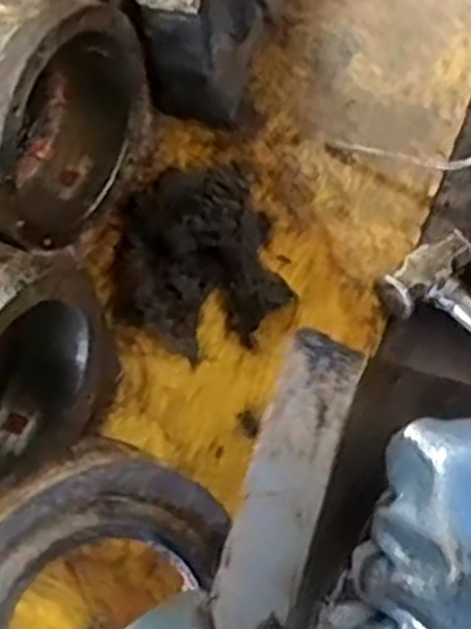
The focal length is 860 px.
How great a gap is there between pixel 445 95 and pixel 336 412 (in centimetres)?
68.3

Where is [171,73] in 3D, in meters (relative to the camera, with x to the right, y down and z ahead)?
(-0.063, -0.243, 0.893)

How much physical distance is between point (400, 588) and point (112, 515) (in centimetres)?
30.2

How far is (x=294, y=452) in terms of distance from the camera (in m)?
0.330

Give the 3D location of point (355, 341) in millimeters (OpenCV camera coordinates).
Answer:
(111, 25, 785)

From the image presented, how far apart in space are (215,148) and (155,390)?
0.903ft

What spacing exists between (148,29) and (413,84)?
30.1 cm

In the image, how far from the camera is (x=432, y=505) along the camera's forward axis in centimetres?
30.3

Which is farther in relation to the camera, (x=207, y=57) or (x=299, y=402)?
(x=207, y=57)

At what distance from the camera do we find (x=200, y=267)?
2.816 ft

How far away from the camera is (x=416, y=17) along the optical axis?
100.1 centimetres

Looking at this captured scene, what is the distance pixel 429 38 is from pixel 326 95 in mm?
144

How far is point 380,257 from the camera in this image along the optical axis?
858 mm

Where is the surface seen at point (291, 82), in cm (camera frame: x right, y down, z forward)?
(6.3, -25.5, 96.0)

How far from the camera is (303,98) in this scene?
3.124 ft

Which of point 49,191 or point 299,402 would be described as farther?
point 49,191

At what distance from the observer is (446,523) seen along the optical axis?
296 millimetres

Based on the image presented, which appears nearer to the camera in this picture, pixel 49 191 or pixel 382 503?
pixel 382 503

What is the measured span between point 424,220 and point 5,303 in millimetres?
445

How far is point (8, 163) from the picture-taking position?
0.700m

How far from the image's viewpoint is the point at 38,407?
78.0cm
